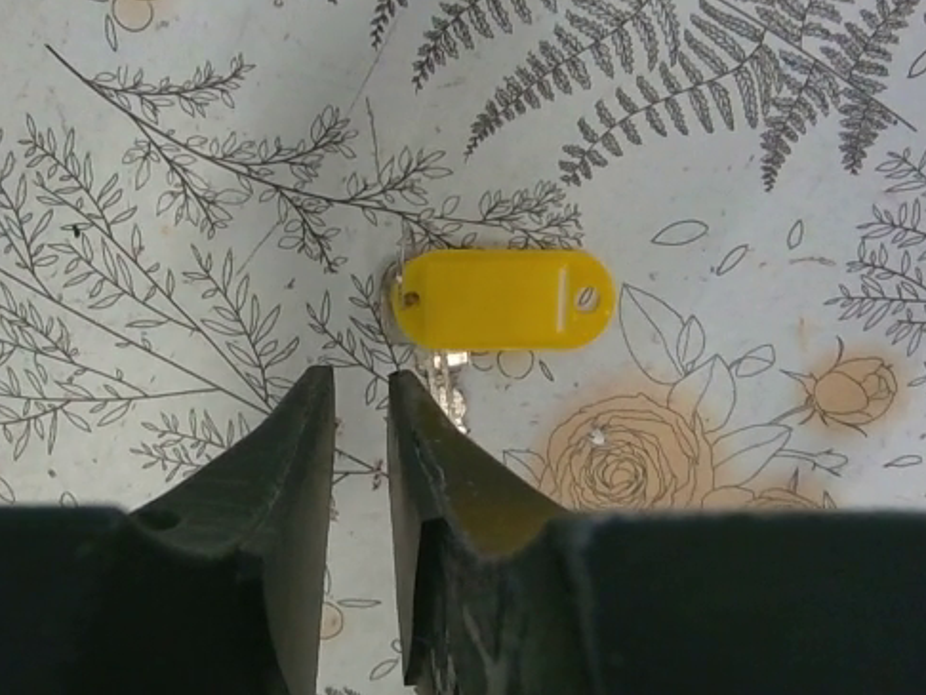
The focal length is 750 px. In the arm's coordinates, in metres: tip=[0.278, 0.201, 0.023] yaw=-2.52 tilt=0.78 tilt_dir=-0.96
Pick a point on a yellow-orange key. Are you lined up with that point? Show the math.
Yellow-orange key: pixel (460, 297)
Spot straight below the gripper: (359, 371)
Error right in the picture ≈ 0.021 m
Error up in the picture ≈ 0.018 m
Picture right, in the arm's axes = (cos(yaw), sin(yaw)) = (cos(-2.52), sin(-2.52)) = (-0.813, -0.582)
Picture up, in the arm's axes = (-sin(yaw), cos(yaw)) = (0.582, -0.813)
Move = error right * picture right + error up * picture up = 0.021 * (-0.813, -0.582) + 0.018 * (0.582, -0.813) = (-0.007, -0.027) m
New position = tip + move = (0.278, 0.201) + (-0.007, -0.027) = (0.271, 0.174) m
Length of the move = sqrt((-0.007)^2 + (-0.027)^2) = 0.028 m
Lined up (within 0.02 m)? 0.028 >= 0.02, so no
